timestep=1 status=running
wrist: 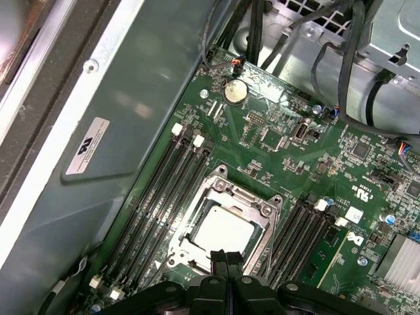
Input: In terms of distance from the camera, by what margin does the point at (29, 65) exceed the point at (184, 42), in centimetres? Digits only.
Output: 8.2
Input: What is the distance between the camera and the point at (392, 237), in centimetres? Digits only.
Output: 22.8
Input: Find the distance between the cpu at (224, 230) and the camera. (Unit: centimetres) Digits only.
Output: 22.4
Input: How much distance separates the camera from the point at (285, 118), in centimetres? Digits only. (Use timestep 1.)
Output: 23.0
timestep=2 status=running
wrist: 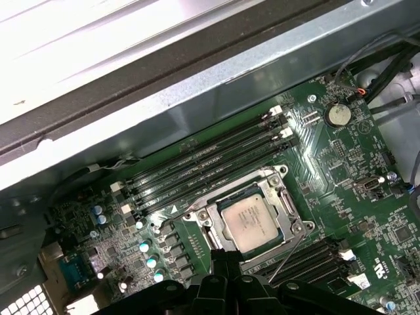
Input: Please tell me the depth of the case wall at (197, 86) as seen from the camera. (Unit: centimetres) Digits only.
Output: 8.4
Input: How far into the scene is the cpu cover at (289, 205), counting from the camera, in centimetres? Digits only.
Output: 22.5
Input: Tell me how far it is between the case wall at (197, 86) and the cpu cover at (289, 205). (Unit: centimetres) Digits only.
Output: 17.1
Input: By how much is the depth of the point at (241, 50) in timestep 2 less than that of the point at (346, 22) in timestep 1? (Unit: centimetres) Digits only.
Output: 13.2
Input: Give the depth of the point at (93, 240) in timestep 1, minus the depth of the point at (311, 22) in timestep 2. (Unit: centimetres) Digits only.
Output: 14.1
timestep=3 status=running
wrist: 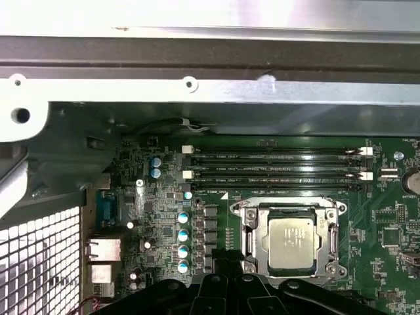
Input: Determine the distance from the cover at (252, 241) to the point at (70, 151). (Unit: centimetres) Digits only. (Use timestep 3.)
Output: 15.8
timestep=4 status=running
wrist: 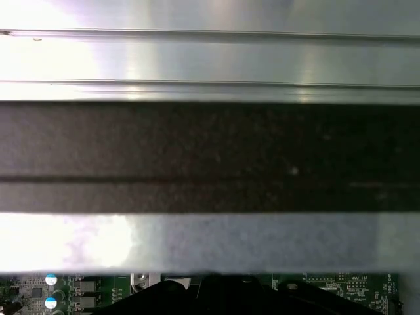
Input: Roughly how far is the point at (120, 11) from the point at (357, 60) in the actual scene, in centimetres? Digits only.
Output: 18.9
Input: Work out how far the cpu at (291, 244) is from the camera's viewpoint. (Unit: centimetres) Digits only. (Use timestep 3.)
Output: 21.7
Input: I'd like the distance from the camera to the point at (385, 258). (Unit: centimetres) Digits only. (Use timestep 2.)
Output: 23.2
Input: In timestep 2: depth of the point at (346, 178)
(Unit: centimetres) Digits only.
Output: 23.3
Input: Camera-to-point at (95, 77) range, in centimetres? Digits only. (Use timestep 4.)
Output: 20.1
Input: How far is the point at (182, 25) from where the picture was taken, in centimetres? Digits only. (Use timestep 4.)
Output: 20.0
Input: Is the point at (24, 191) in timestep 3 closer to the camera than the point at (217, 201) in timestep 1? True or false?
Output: True.
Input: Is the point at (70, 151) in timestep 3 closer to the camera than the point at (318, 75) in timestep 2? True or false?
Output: True.
